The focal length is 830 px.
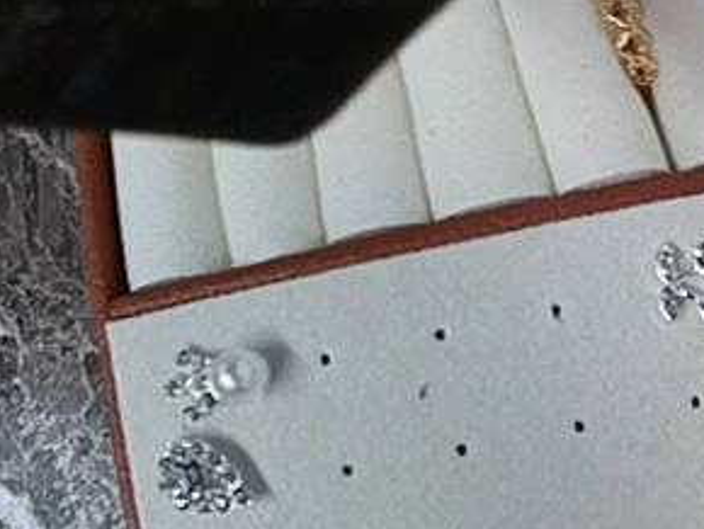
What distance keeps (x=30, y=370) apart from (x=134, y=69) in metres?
0.12

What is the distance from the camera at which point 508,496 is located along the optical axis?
0.313 ft

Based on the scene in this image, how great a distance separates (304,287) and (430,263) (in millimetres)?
16

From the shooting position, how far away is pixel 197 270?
11.1 centimetres

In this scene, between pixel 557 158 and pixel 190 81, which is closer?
pixel 190 81

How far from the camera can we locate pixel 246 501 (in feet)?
0.33

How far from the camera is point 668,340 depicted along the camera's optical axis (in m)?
0.09

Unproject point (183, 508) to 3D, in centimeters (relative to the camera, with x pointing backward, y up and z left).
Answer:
(-10.1, -3.1, 2.2)

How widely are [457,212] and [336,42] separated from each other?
0.231 ft

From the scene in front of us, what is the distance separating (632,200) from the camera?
9.9 cm

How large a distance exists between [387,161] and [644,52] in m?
0.04

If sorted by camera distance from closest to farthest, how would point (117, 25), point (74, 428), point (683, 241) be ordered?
point (117, 25) → point (683, 241) → point (74, 428)

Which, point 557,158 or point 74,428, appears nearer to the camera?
point 557,158

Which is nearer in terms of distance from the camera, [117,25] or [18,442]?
[117,25]

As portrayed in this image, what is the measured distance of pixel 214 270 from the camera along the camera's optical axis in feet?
0.36

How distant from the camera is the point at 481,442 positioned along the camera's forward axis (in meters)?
0.10

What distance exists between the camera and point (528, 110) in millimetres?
104

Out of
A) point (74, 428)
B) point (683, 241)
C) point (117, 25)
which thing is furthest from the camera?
point (74, 428)

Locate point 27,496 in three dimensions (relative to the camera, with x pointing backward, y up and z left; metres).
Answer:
(-0.136, -0.040, 0.058)

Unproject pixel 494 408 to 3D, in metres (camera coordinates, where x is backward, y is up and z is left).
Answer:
(-0.097, -0.017, -0.017)

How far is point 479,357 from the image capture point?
99 millimetres
